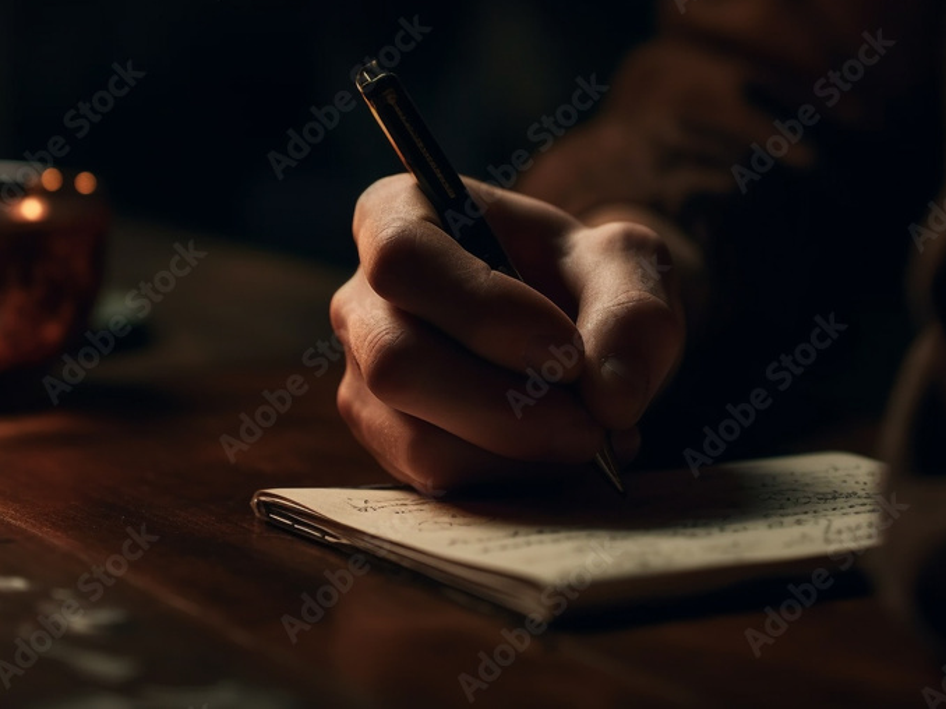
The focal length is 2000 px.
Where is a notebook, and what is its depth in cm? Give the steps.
Pixel: (609, 531)
Opposite edges: (257, 514), (882, 525)
Size in pixels = √((882 - 257)² + (525 - 514)²) = 625 px
Physical size ≈ 14.9 cm
Distance from the camera = focal length · physical size / size in pixels = 2000 · 14.9 / 625 = 47.7 cm
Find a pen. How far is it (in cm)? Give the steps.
Pixel: (444, 190)
Opposite edges: (369, 64), (620, 491)
Size in pixels = √((620 - 369)² + (491 - 64)²) = 495 px
Physical size ≈ 13.1 cm
Distance from the camera = focal length · physical size / size in pixels = 2000 · 13.1 / 495 = 52.9 cm
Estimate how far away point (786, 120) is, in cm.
75.8
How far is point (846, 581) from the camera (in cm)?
46.4
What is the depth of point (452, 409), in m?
0.505
